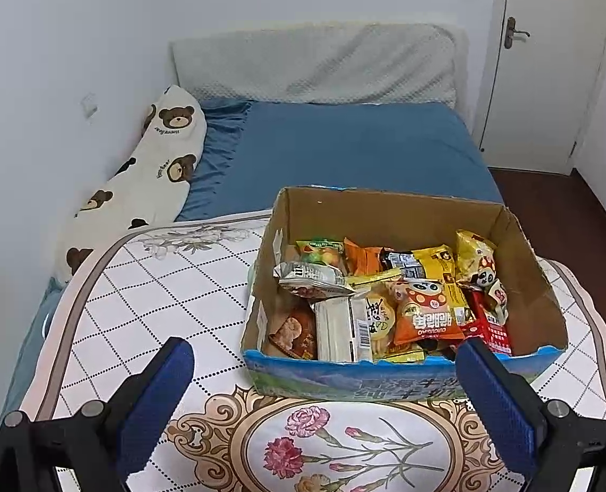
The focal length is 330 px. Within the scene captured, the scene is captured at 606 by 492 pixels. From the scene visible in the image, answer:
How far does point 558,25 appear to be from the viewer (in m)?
0.974

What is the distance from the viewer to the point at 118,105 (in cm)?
103.8

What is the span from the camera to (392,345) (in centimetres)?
33.8

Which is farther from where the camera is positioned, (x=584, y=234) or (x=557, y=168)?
(x=557, y=168)

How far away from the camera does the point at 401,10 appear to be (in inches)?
45.66

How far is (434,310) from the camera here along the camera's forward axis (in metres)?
0.327

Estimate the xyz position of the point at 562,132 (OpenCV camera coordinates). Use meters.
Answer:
(1.541, -0.681, 1.409)

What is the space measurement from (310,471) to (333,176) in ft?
3.110

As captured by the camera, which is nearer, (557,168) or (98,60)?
(98,60)

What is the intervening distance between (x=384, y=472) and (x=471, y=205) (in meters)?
0.345

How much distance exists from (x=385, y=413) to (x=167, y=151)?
1167 millimetres

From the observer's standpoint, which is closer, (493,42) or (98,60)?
(98,60)

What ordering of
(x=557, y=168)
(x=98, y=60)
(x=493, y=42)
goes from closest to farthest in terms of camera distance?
1. (x=98, y=60)
2. (x=493, y=42)
3. (x=557, y=168)

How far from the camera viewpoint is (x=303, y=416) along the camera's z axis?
0.970ft

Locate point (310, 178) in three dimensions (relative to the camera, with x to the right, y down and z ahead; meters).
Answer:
(0.026, -0.228, 1.087)

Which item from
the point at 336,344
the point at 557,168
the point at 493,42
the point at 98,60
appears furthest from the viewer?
the point at 557,168

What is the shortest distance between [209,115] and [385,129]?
83.8 centimetres

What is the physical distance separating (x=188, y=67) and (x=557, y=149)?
2172mm

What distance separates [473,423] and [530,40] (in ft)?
5.747

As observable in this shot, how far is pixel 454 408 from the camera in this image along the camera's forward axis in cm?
29.2

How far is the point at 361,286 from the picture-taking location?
0.371 metres

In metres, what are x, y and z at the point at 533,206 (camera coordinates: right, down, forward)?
(1.245, -0.211, 1.445)

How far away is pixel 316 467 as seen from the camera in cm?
26.2
